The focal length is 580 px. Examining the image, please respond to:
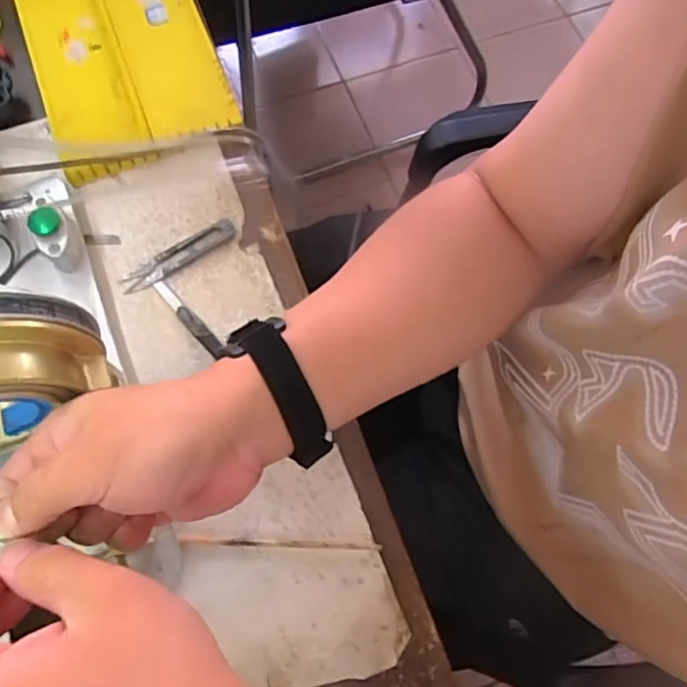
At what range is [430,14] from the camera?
142.8 cm

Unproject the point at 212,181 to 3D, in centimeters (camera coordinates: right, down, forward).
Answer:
(-11.6, -14.4, 50.9)

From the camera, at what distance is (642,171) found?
0.936 feet

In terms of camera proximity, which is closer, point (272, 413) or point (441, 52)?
point (272, 413)

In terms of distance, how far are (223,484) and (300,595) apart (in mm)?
154

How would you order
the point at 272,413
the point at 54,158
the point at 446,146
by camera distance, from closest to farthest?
the point at 272,413
the point at 54,158
the point at 446,146

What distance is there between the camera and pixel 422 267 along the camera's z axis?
1.094 feet

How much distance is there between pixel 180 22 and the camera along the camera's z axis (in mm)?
559

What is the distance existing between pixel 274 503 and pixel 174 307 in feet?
0.583

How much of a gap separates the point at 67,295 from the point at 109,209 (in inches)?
3.45

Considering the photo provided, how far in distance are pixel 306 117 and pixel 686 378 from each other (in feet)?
4.105

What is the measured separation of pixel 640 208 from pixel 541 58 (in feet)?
4.475

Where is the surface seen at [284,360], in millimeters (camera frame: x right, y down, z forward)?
(-31, 9, 300)

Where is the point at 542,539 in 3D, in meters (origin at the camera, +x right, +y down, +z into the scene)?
(0.149, 0.146, 0.430)

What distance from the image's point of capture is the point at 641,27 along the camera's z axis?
257 millimetres

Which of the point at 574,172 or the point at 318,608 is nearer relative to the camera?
the point at 574,172

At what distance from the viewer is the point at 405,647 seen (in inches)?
15.04

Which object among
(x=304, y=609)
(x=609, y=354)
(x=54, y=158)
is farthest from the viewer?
(x=54, y=158)

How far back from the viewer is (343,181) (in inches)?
51.32

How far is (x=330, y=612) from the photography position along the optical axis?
1.287 feet

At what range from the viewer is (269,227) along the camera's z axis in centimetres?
49.7

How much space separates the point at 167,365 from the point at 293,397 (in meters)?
0.192

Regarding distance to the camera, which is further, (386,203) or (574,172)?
(386,203)
